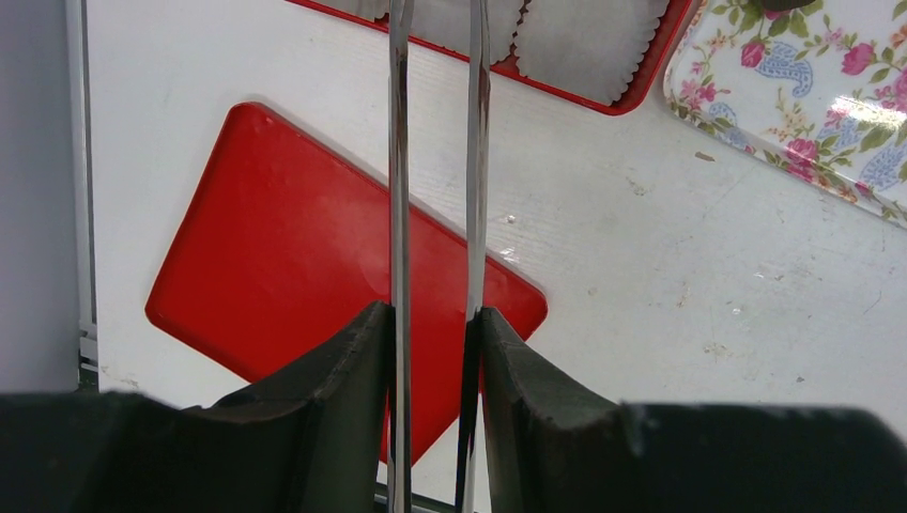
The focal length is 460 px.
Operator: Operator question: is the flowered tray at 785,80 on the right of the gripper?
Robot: yes
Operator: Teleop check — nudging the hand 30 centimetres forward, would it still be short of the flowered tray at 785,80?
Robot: no
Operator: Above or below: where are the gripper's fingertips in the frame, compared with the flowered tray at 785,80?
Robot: below
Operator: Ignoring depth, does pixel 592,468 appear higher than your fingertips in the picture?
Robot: no
